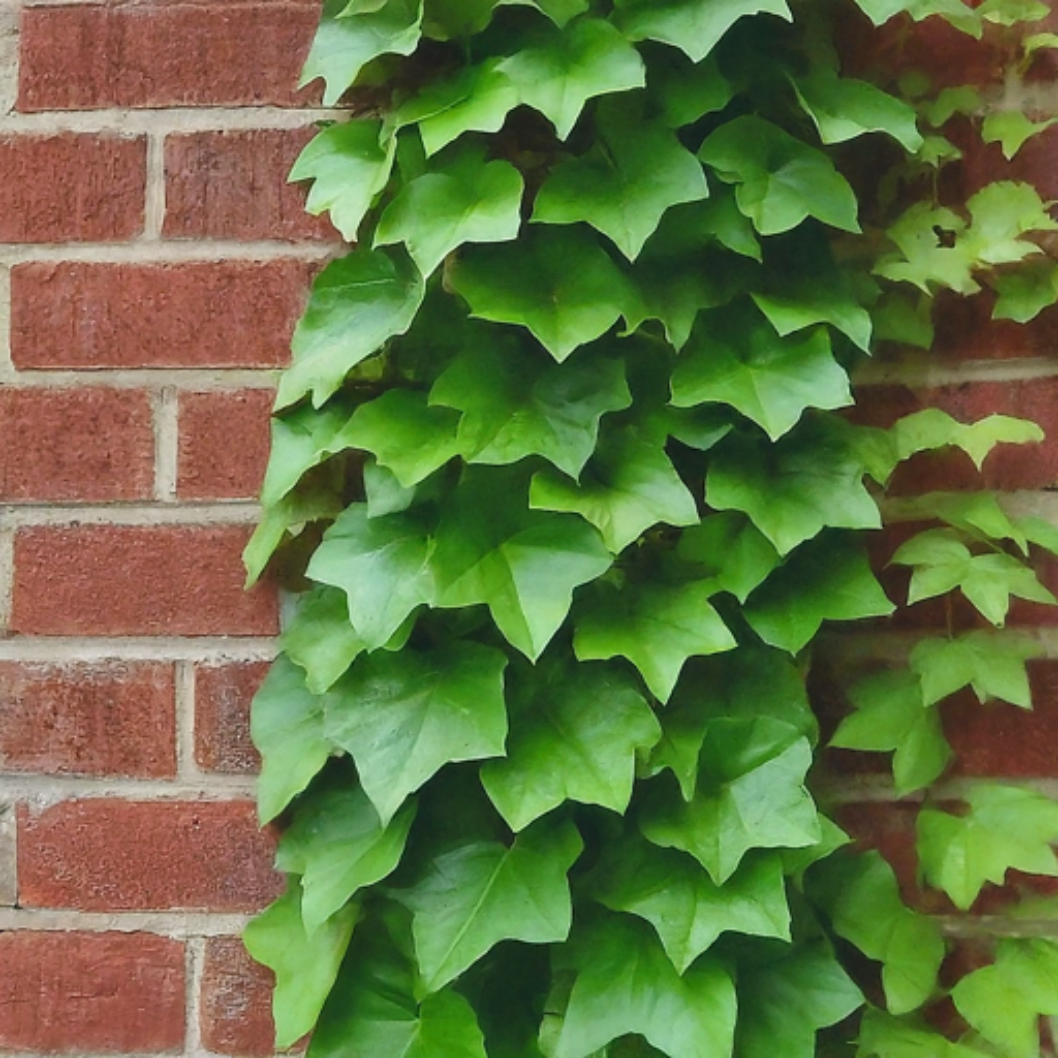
### Quick one: depth of the red brick at (156,315)? Report lengths in cm. Reply in plain English.
The red brick at (156,315) appears at a camera distance of 106.0 cm.

### Tell me how far into the scene the green ivy leaf at (693,897) sits, measured from the camera. Report lengths in cm. Reply in plain English.
The picture puts the green ivy leaf at (693,897) at a depth of 96.6 cm.

### Report the depth value at the spot at pixel (151,773). Report lengths in cm. Reply in plain English.
The spot at pixel (151,773) lies at roughly 106.5 cm from the camera.

### the depth at the spot at pixel (182,496)? Report lengths in cm. Reply in plain English.
Seen from the camera, the spot at pixel (182,496) lies at a depth of 106.1 cm.

### What's the depth of the spot at pixel (499,32) in this frame? Report lengths in cm. Reply in plain English.
In camera coordinates, the spot at pixel (499,32) has a depth of 98.4 cm.

### Tell me how far into the scene the spot at pixel (65,773) sits, measured from the camera. Report lengths in cm. Reply in plain English.
Along the camera's viewing axis, the spot at pixel (65,773) is 106.8 cm out.

### distance from the green ivy leaf at (693,897) to the red brick at (156,315)? Report lengths in cm. Reply in plain English.
Measured in 3D, the distance from the green ivy leaf at (693,897) to the red brick at (156,315) is 45.6 cm.

